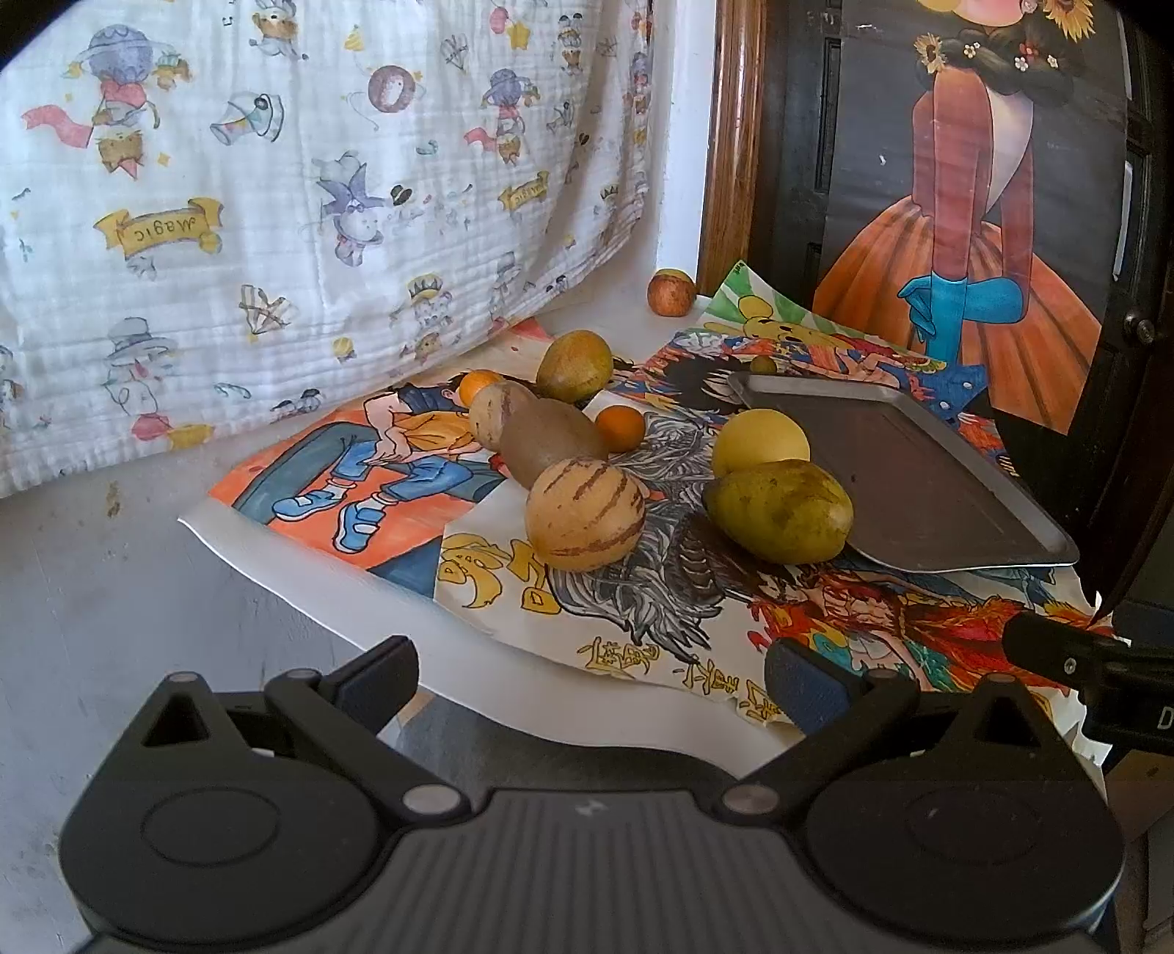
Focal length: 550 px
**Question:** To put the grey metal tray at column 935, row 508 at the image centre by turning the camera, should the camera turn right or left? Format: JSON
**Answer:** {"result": "right"}

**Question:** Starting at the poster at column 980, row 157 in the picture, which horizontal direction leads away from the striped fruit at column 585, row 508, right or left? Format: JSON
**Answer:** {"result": "right"}

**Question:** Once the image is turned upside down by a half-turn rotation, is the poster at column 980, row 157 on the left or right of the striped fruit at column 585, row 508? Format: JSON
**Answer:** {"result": "left"}

